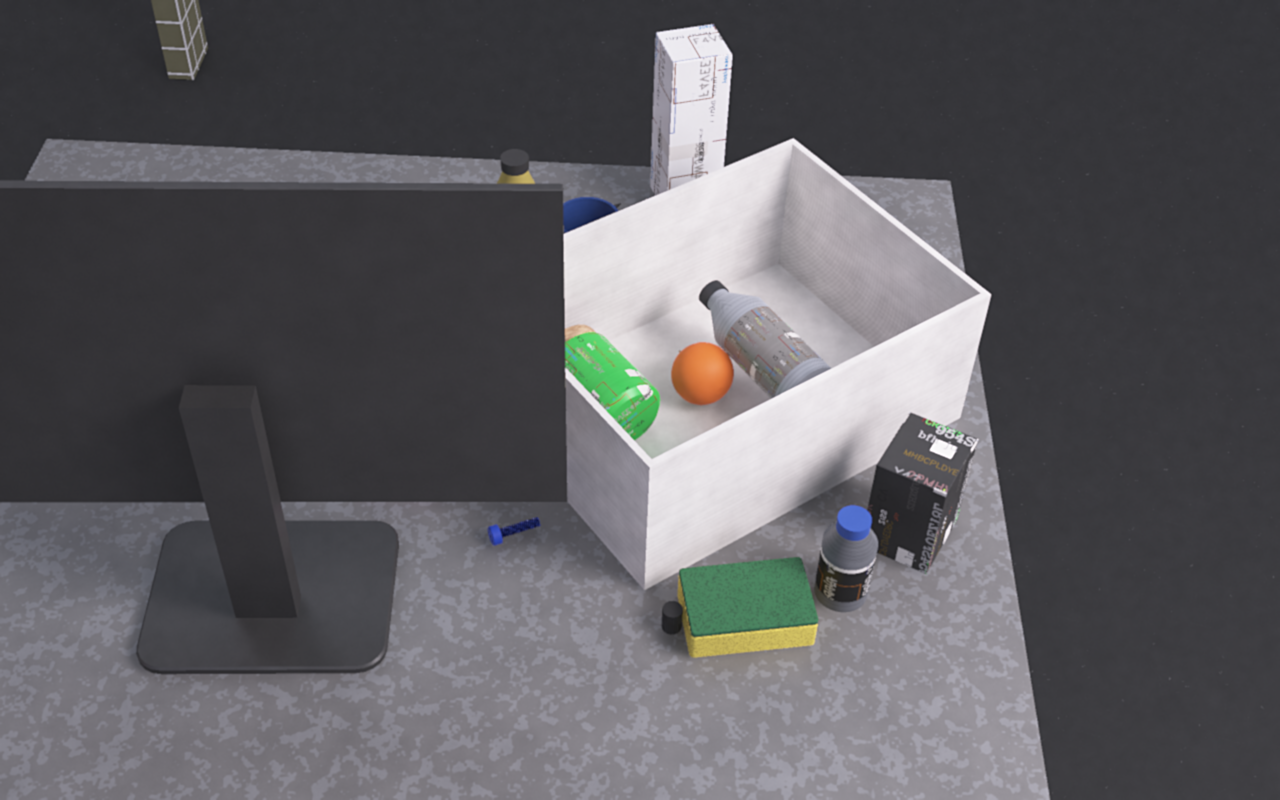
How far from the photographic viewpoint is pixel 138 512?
147.3cm

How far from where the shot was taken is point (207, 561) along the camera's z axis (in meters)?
1.421

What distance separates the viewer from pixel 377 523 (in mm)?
1458

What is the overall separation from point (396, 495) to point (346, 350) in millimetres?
172

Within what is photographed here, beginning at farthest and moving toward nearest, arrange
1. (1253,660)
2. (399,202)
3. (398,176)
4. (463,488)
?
(1253,660)
(398,176)
(463,488)
(399,202)

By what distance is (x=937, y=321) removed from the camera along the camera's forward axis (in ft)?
4.723

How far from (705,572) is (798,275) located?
462mm

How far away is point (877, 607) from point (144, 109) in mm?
2180

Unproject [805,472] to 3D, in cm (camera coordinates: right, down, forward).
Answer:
(15.8, 6.9, 146.7)

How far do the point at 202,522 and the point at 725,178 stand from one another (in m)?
0.629

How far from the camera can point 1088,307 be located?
271.2cm

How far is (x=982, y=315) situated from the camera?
1.484m

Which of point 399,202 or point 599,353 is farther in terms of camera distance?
point 599,353

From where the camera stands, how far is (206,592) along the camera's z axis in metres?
1.396

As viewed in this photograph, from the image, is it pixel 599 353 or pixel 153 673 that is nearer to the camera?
pixel 153 673

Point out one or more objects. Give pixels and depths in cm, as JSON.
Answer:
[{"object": "cap", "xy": [672, 617], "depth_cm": 136.9}, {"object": "box", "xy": [919, 490], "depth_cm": 137.6}]

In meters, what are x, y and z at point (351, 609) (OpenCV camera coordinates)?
(-0.261, 0.189, 1.387)

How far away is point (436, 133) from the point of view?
3.027 meters
